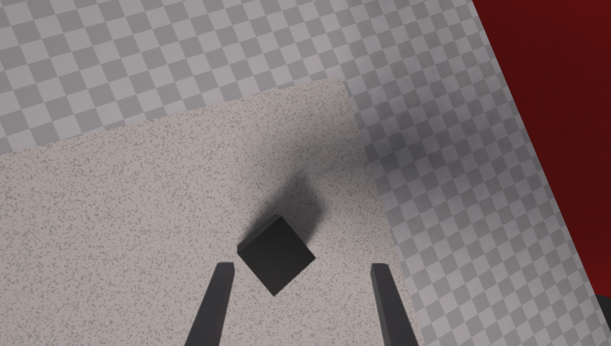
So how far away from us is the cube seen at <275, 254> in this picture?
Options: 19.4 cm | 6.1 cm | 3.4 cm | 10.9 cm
19.4 cm
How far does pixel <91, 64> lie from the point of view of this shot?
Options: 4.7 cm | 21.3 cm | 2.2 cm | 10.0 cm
21.3 cm
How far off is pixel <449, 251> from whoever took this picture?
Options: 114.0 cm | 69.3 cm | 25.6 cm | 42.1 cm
25.6 cm
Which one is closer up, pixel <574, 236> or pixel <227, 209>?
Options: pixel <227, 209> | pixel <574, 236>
pixel <227, 209>
